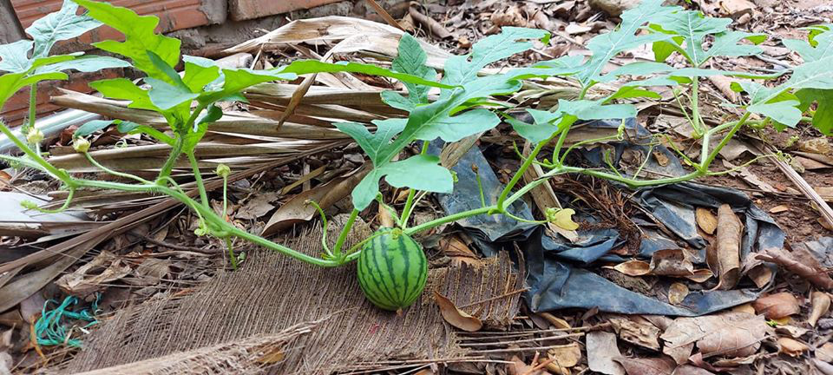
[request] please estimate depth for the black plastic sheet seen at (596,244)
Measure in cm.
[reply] Roughly 66.7 centimetres
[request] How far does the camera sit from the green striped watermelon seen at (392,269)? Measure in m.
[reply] Roughly 0.538 metres
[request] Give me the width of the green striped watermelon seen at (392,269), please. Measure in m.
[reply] Roughly 0.063 metres
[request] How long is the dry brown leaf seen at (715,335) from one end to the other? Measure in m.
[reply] Roughly 0.102 metres
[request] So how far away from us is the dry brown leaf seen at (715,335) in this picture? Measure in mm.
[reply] Roughly 575 millimetres
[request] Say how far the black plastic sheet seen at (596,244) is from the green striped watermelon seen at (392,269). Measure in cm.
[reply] Roughly 25.4 centimetres
